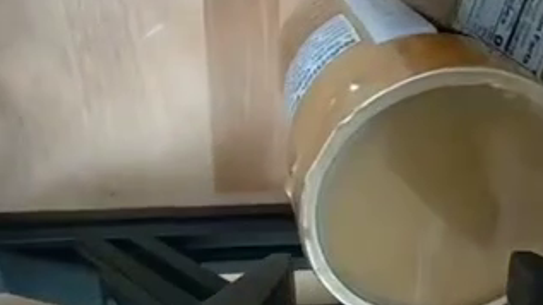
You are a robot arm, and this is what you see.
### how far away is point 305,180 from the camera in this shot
9.9 centimeters

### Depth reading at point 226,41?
19.5 centimeters

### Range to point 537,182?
10.5 centimeters

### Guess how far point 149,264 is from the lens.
19.4 centimeters

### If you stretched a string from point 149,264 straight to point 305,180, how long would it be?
11.1 centimeters

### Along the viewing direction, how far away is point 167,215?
21.7 centimeters

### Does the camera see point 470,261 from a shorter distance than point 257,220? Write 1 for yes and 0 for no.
1

